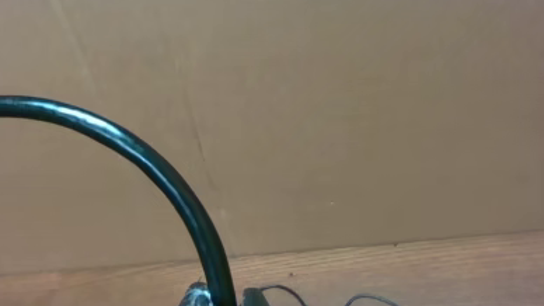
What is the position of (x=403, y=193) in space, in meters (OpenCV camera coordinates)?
(0.217, 0.066, 0.780)

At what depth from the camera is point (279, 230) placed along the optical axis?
2.763 feet

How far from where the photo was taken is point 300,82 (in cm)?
66.2

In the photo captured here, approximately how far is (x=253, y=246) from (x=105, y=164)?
31.2cm

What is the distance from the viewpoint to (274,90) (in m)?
0.672

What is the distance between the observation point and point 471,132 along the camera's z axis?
27.73 inches

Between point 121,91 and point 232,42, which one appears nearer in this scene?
point 232,42

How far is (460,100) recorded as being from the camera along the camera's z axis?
67.2 cm

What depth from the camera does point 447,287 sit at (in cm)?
76.1

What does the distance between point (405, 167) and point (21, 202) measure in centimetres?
69.1

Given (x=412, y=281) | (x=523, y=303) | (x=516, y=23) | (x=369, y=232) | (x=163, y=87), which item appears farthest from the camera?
(x=369, y=232)

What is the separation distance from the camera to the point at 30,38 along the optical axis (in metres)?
0.629

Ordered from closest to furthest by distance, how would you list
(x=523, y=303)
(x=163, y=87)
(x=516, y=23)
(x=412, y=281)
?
(x=516, y=23) → (x=163, y=87) → (x=523, y=303) → (x=412, y=281)

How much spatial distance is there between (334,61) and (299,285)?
399 mm

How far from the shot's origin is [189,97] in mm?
682

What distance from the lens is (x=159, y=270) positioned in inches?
35.10

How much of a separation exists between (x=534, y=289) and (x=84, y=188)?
757mm

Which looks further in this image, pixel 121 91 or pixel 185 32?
pixel 121 91

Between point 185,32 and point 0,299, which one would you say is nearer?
point 185,32

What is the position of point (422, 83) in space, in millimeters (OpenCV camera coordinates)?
(211, -98, 657)

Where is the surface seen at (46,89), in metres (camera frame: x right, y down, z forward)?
(-0.350, -0.099, 0.678)

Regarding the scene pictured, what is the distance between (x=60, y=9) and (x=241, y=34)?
254mm

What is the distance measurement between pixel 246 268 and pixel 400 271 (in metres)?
0.275
